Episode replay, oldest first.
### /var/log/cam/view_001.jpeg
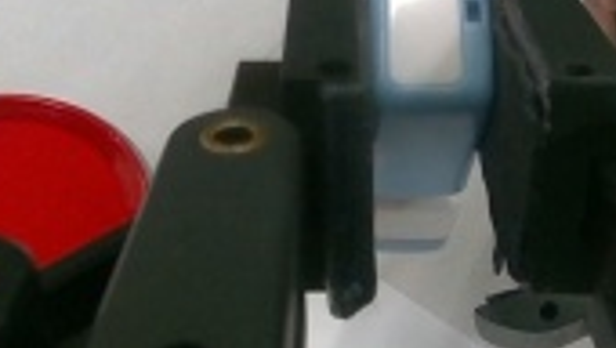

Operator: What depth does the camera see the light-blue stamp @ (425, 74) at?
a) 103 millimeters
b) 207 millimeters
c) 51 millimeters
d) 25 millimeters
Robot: a)
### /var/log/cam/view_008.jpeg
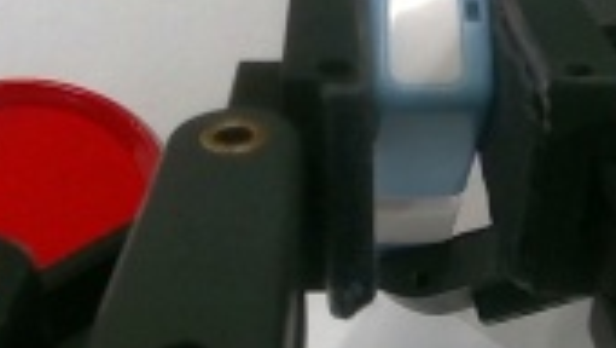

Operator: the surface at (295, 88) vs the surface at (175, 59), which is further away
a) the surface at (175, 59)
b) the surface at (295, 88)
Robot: a)
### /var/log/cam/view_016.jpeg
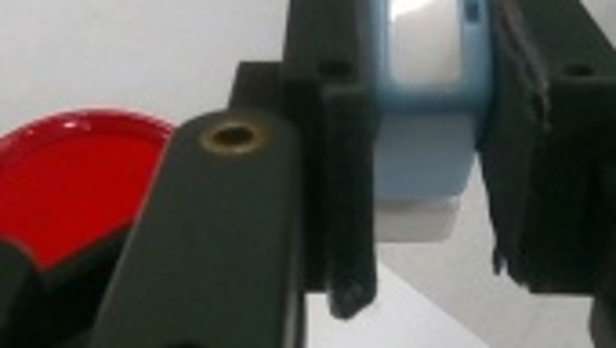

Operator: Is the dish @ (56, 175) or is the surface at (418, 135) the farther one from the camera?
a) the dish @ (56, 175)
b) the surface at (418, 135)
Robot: a)
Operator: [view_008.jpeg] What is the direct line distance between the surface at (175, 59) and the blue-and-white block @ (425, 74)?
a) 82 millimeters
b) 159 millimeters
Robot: b)
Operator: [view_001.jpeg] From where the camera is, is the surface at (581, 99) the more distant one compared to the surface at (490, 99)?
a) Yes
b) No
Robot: b)
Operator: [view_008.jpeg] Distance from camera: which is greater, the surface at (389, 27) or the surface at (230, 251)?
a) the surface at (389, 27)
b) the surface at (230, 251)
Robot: a)
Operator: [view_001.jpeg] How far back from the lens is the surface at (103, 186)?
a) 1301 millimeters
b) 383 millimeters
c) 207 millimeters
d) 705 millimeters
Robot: c)
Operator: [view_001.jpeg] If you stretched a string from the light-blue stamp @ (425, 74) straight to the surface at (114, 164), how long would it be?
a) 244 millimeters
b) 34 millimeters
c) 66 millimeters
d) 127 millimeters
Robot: d)
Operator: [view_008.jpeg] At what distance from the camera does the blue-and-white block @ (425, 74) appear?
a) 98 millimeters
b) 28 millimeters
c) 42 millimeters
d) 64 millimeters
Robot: a)
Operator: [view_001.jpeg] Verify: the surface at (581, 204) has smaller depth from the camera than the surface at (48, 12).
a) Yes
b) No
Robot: a)
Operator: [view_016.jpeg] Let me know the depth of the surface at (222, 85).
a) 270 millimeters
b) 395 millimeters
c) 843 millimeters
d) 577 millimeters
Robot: a)
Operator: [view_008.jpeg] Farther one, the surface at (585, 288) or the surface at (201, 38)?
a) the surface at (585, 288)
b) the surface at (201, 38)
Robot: b)
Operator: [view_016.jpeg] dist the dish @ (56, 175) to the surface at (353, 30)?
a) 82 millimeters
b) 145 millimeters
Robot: b)
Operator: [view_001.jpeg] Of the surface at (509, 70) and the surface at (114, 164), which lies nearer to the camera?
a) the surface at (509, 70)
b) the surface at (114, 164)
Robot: a)
